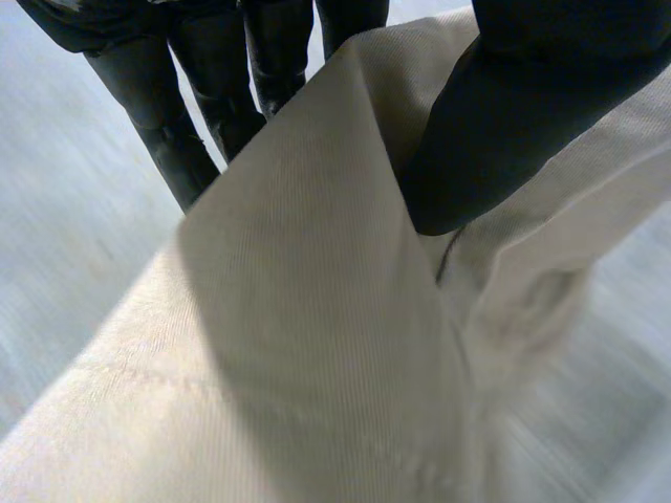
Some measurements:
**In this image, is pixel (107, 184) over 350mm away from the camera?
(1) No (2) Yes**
(2) Yes

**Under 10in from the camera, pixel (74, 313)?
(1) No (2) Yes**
(1) No

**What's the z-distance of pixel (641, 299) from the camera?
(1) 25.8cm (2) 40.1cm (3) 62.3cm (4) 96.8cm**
(3) 62.3cm

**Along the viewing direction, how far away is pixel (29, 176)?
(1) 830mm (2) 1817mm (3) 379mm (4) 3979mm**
(1) 830mm

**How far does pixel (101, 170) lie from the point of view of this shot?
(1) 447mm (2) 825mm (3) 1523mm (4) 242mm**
(2) 825mm

